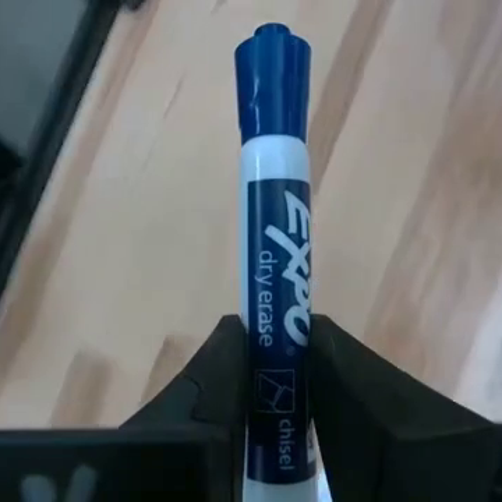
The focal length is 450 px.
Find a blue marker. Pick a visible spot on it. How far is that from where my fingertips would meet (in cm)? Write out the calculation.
Where the fingertips would meet: at (275, 330), depth: about 10.9 cm
Blue marker: at (271, 209), depth: about 9.4 cm
Forward = object depth - fingertip depth = 9.4 - 10.9 = -1.5 cm
Right of the fingertips: about -0.2 cm
Down from the fingertips: about -2.7 cm
Distance = sqrt(forward^2 + right^2 + down^2) = sqrt((-1.5)^2 + (-0.2)^2 + (-2.7)^2) = 3.1 cm
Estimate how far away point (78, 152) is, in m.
0.251
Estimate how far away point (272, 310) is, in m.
0.092
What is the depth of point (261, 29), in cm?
9.9
